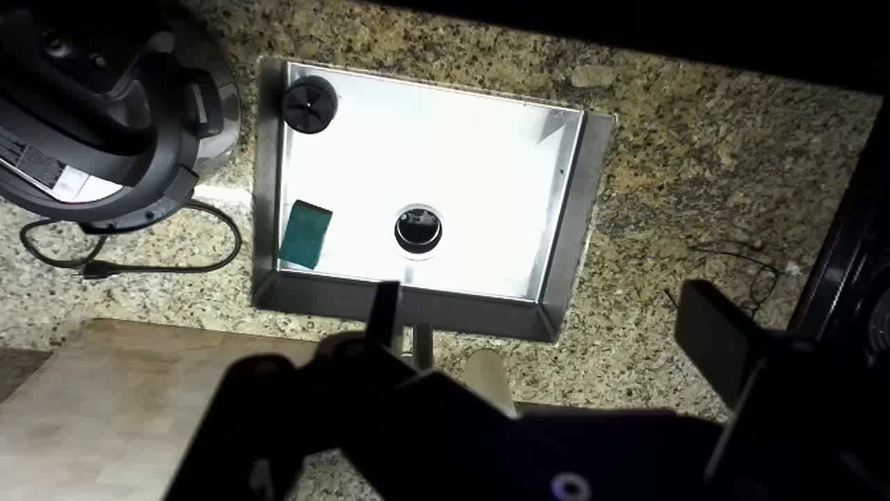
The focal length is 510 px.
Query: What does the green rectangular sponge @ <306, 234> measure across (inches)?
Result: 2.8
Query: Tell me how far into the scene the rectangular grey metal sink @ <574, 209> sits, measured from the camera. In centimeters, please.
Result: 87.9
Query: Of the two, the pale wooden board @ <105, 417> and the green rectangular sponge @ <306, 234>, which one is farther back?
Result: green rectangular sponge
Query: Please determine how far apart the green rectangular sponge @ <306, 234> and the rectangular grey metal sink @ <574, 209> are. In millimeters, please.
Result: 488
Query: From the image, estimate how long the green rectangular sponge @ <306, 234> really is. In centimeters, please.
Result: 12.0
